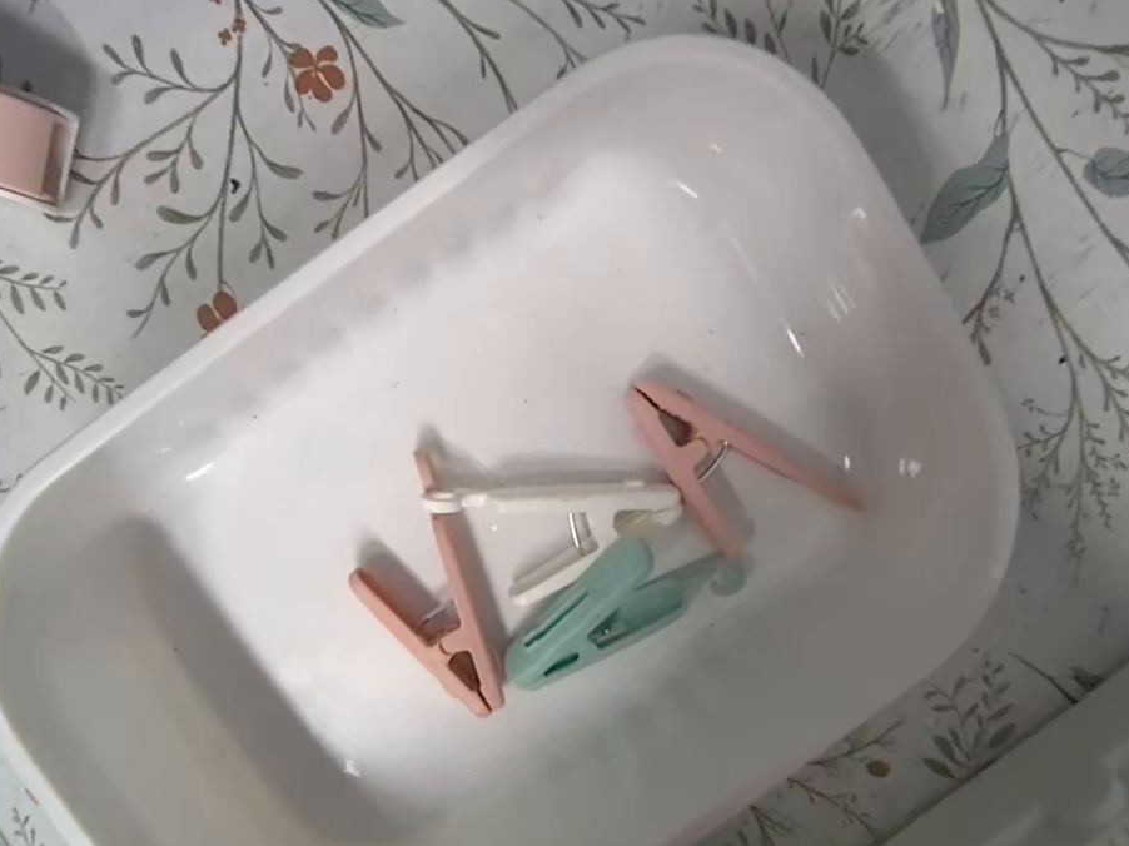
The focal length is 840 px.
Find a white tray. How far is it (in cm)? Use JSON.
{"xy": [133, 561], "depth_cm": 25.1}
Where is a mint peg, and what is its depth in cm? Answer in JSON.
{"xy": [586, 620], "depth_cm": 24.9}
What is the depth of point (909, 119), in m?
0.260
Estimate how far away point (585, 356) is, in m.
0.258
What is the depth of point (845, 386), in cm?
24.7
